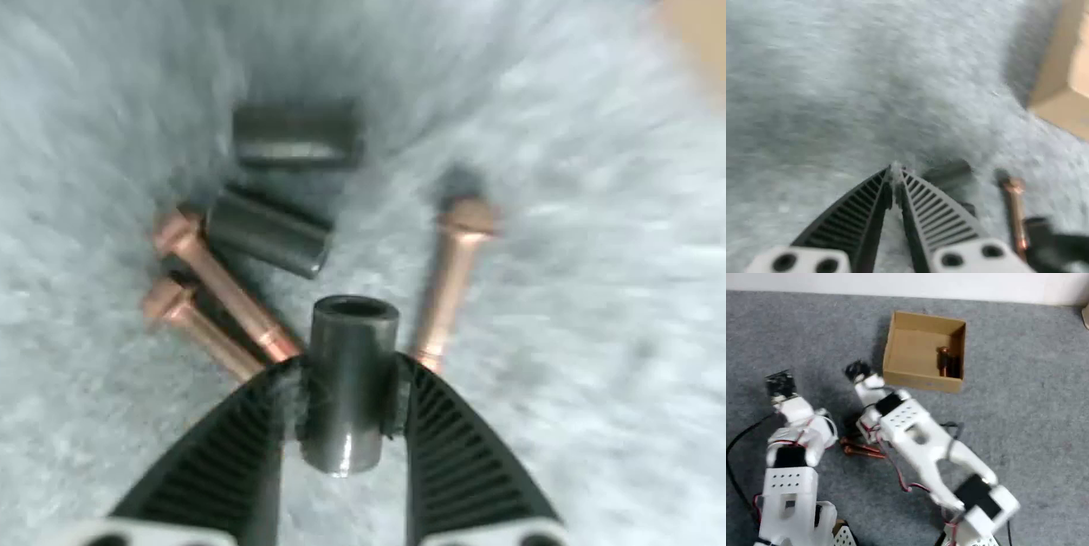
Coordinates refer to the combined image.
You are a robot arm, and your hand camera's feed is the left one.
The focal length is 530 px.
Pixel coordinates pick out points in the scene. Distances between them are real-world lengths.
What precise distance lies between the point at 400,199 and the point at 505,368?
0.205ft

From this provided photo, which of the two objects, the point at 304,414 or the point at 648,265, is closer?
the point at 304,414

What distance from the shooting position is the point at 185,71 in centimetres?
15.4

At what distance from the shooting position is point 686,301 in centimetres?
15.8

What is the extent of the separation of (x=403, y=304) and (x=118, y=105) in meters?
0.10

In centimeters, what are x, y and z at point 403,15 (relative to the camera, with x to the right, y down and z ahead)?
(1.1, -7.0, 14.6)

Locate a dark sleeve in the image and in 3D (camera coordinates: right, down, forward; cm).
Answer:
(348,394), at (-0.3, 2.5, 10.9)

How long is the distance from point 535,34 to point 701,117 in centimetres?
5.2

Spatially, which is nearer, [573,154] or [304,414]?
[304,414]

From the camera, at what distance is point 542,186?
0.15 m

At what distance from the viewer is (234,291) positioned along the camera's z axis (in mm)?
159

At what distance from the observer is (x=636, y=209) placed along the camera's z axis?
15.4cm

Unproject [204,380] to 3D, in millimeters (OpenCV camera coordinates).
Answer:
(-51, 35, 174)

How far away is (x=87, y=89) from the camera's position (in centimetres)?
15.7

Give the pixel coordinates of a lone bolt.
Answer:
(452, 277)

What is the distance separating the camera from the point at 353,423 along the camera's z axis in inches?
4.32

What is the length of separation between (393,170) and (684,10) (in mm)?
82

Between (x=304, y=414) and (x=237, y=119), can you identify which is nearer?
(x=304, y=414)

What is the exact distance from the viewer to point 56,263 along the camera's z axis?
0.556ft
